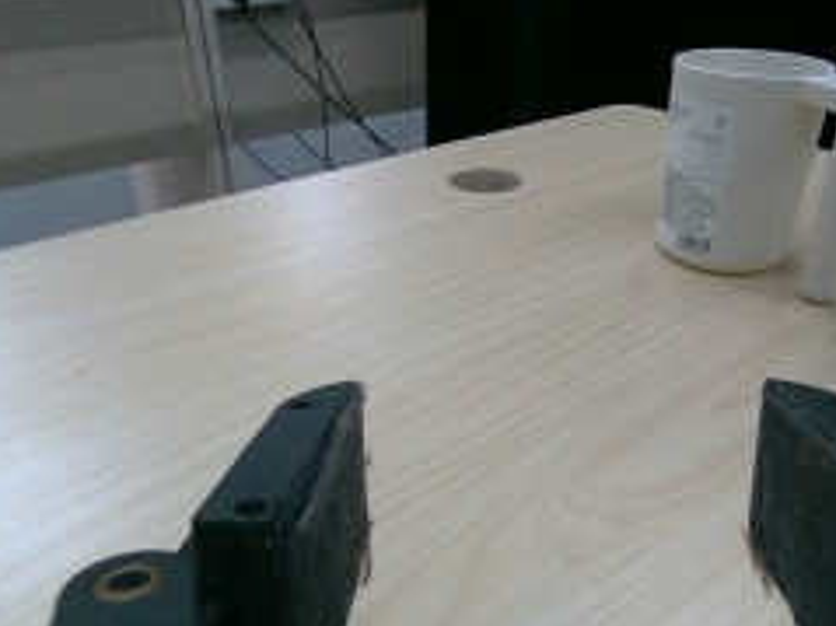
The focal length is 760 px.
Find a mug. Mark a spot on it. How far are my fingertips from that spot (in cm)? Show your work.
Where the fingertips would meet: at (564, 432), depth ≈ 11.4 cm
Mug: at (743, 159), depth ≈ 35.3 cm
Ahead = object depth - fingertip depth = 35.3 - 11.4 = 23.9 cm
Right of the fingertips ≈ 10.3 cm
Down from the fingertips ≈ -11.1 cm
Total distance = √(ahead² + right² + down²) = √(23.9² + 10.3² + (-11.1)²) = 28.3 cm
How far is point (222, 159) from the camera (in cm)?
159.9
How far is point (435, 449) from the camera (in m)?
0.26
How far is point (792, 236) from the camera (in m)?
0.39
